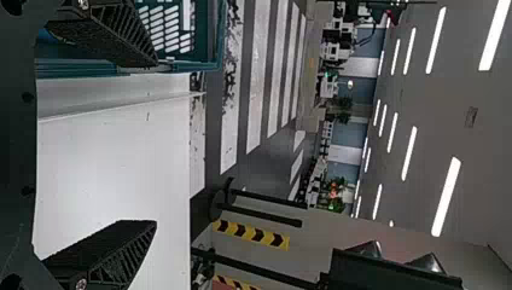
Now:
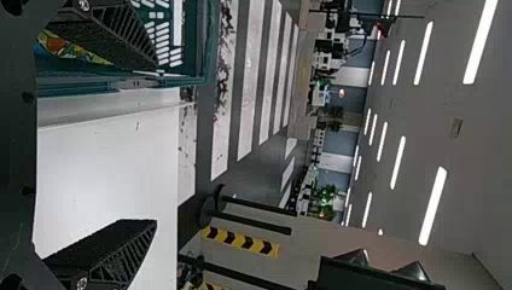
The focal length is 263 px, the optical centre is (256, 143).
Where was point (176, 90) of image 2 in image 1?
[186, 79]
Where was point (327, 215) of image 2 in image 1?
[337, 207]
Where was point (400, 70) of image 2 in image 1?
[411, 59]
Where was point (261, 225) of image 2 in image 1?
[271, 218]
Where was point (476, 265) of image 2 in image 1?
[492, 257]
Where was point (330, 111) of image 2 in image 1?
[338, 103]
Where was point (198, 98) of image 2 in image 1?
[206, 91]
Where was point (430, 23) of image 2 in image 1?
[443, 9]
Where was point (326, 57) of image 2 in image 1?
[334, 47]
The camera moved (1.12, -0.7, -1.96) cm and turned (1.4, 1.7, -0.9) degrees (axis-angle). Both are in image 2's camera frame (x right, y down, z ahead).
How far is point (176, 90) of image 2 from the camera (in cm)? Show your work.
In image 1: (186, 79)
Lens distortion: small
Corrected for the turn = (186, 79) rotated by (-1.4, -1.7, 0.9) degrees = (179, 84)
Shift in y = 84 - 90 = -6 px, too small to triangulate
Estimated depth: about 60.6 cm
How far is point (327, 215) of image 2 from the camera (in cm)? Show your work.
In image 1: (337, 207)
Lens distortion: small
Corrected for the turn = (337, 207) rotated by (-1.4, -1.7, 0.9) degrees = (328, 214)
Shift in x = 328 - 327 = 1 px, too small to triangulate
Estimated depth: about 1054.5 cm
